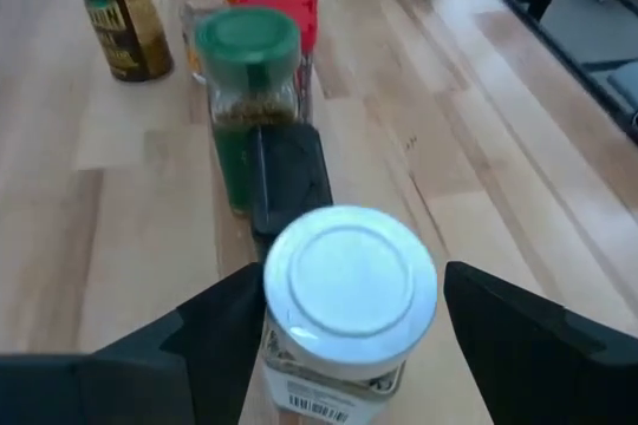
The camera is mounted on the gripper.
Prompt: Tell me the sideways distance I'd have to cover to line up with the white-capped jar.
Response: With respect to the gripper tips, the lateral displacement of the white-capped jar is 4mm left.

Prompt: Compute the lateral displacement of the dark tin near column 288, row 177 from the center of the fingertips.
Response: With respect to the gripper tips, the lateral displacement of the dark tin is 25mm left.

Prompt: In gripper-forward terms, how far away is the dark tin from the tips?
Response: In the pointing direction, the distance still to close between the jaws and the dark tin is 47mm.

